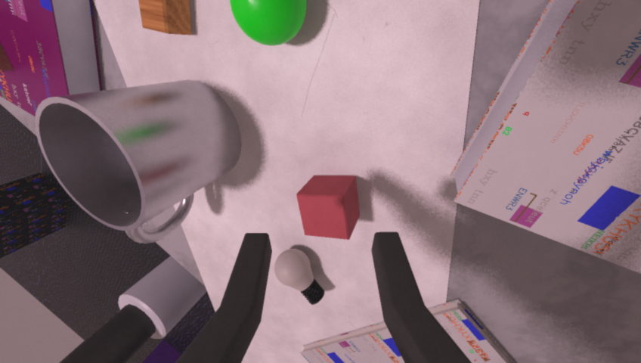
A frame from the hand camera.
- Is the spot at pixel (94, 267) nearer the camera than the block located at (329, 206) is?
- nope
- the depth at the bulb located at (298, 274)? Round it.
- approx. 22 cm
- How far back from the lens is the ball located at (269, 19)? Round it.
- approx. 13 cm
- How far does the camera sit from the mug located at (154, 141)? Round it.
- approx. 15 cm
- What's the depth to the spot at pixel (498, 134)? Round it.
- approx. 12 cm
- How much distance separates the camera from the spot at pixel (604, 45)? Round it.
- approx. 9 cm
